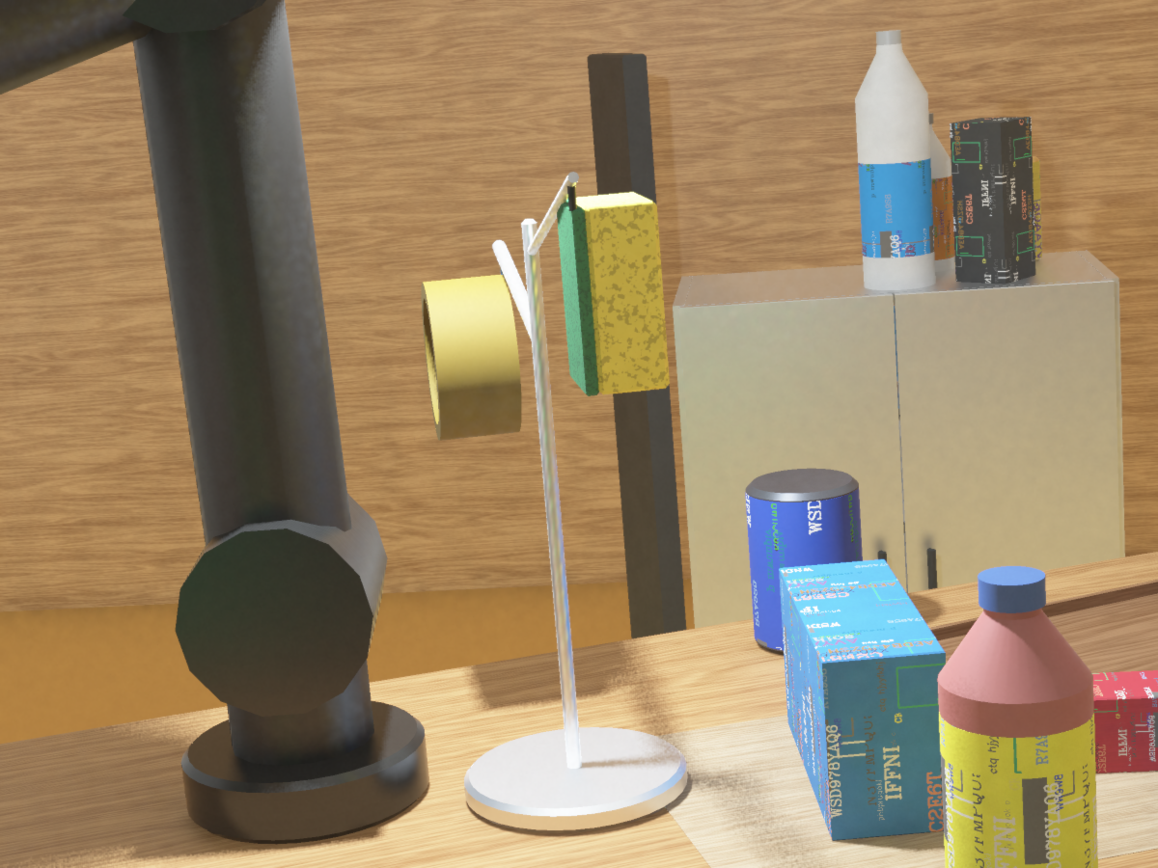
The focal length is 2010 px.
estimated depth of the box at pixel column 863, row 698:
1012 mm
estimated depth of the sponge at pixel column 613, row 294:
904 mm
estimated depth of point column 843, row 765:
1019 mm
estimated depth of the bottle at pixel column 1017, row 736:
893 mm
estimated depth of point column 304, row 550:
1054 mm
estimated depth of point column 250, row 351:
1049 mm
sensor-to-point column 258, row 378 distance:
1052 mm
